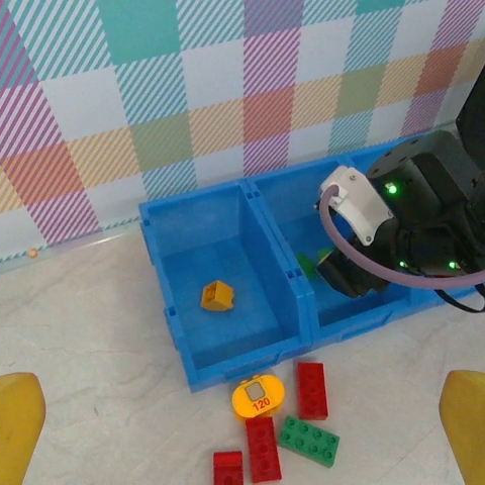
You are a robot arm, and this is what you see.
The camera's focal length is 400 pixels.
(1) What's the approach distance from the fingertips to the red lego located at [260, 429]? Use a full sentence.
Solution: The fingertips would draw even with the red lego located at [260, 429] after a forward move of 24.1 centimeters.
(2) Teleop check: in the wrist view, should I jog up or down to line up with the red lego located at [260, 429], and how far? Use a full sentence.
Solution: The up/down move of the end effector in its own frame that lines it up with the red lego located at [260, 429] is 31.3 centimeters down.
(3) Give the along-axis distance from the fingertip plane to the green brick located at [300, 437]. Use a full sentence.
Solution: The axial distance from the jaws to the green brick located at [300, 437] is 23.6 centimeters.
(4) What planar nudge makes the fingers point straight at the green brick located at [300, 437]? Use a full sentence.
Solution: The horizontal and vertical correction to target the green brick located at [300, 437] is 7.1 centimeters right and 31.9 centimeters down.
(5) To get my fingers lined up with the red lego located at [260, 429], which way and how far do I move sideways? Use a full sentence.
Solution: In the left-right direction, the red lego located at [260, 429] is displaced from the claw by 2.5 centimeters right.
